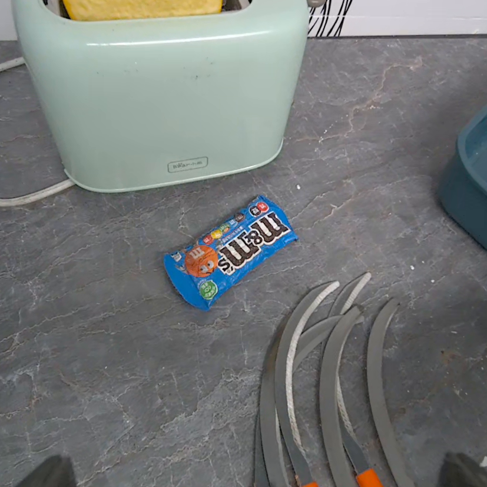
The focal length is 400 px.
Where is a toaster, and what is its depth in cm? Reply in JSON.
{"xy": [165, 98], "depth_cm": 30.5}
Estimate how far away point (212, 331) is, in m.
0.35
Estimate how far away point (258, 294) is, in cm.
36.9
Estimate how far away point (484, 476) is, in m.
0.08
